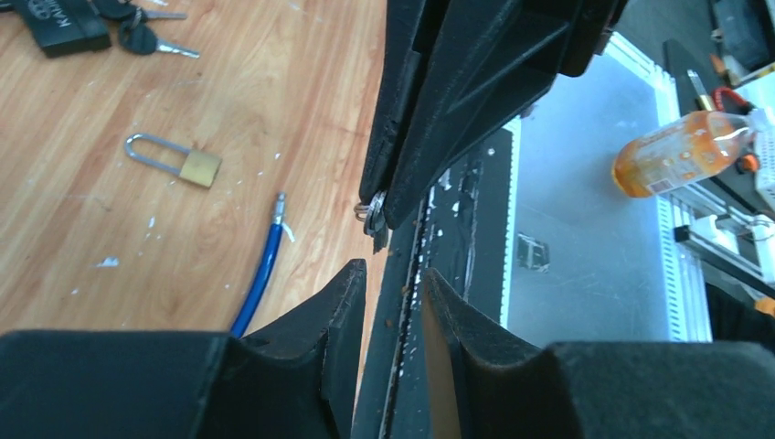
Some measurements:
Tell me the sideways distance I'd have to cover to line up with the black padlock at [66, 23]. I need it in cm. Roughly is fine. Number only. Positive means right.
-26

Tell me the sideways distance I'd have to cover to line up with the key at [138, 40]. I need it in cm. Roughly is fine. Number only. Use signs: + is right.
-23

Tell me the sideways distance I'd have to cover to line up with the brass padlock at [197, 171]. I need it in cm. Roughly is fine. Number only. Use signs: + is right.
-17

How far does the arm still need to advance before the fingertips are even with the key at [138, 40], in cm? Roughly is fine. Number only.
26

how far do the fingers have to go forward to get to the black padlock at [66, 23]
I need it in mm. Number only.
231

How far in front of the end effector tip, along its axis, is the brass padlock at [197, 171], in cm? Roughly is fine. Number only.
17

